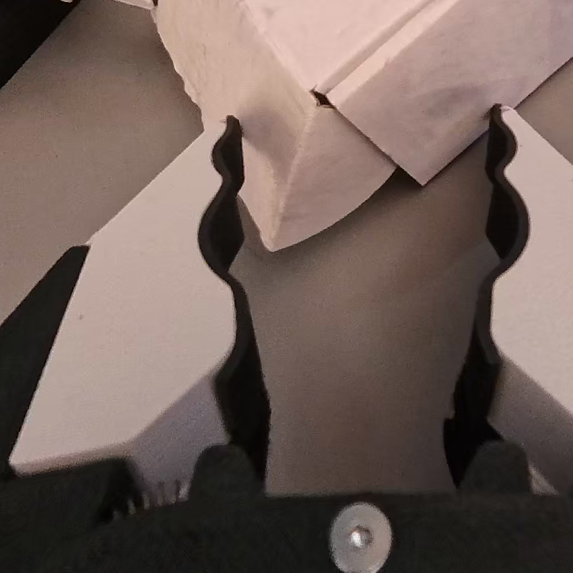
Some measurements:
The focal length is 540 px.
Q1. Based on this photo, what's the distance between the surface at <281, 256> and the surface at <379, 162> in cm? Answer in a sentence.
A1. The estimated distance from the surface at <379, 162> to the surface at <281, 256> is 5.8 centimeters.

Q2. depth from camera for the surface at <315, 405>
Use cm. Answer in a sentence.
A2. The range from the camera to the surface at <315, 405> is 16.7 centimeters.

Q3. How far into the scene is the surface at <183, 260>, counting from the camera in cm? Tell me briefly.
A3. The depth of the surface at <183, 260> is 9.2 centimeters.

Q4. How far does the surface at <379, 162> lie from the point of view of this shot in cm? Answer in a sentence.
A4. The range from the camera to the surface at <379, 162> is 13.7 centimeters.

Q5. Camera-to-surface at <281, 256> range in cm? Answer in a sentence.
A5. The camera's distance to the surface at <281, 256> comes out to 18.4 centimeters.

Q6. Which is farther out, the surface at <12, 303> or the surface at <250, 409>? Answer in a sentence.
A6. Of the pair the surface at <12, 303> and the surface at <250, 409>, the one farther out is the surface at <12, 303>.

